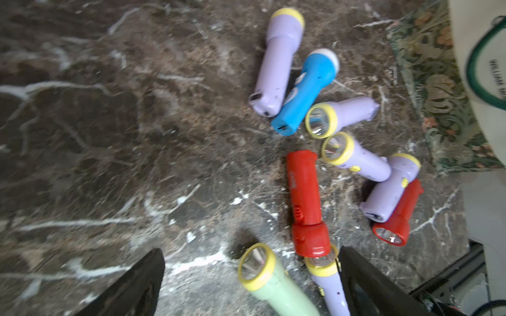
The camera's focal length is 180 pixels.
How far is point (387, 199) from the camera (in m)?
0.276
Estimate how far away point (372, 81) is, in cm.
33.9
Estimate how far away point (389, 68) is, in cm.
36.5
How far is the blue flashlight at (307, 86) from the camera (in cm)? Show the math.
True span ≈ 12.2 cm
Edge pixels: (276, 131), (332, 51)
Span in the image = √((332 - 276)² + (131 - 51)²) = 98 px
Depth = focal length × true span / span in the image = 180 × 12.2 / 98 = 22.4 cm
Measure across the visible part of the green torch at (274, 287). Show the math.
True span ≈ 3.9 cm
Edge pixels: (260, 299), (289, 277)
Span in the image = √((289 - 260)² + (299 - 277)²) = 36 px
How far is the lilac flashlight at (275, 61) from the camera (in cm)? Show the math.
True span ≈ 3.5 cm
Edge pixels: (263, 58), (291, 65)
Span in the image = √((291 - 263)² + (65 - 58)²) = 29 px
Depth = focal length × true span / span in the image = 180 × 3.5 / 29 = 21.7 cm
